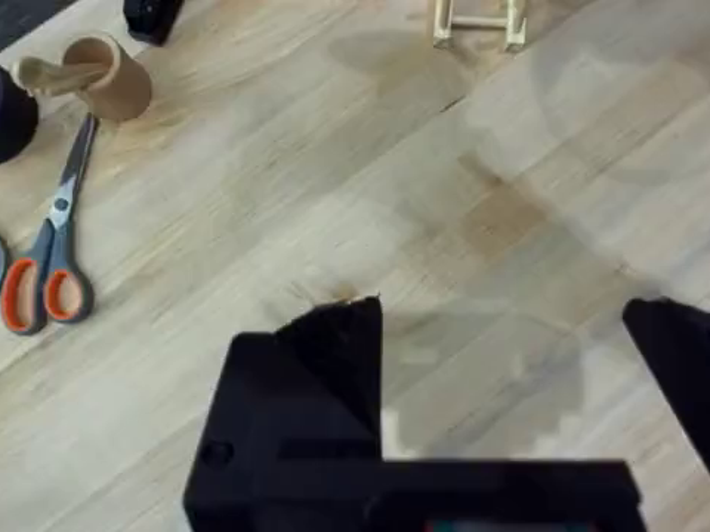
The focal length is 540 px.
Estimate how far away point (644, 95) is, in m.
0.494
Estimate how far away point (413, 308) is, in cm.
47.1
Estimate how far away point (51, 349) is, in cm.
47.9
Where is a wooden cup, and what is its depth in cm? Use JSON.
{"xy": [117, 95], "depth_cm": 47.6}
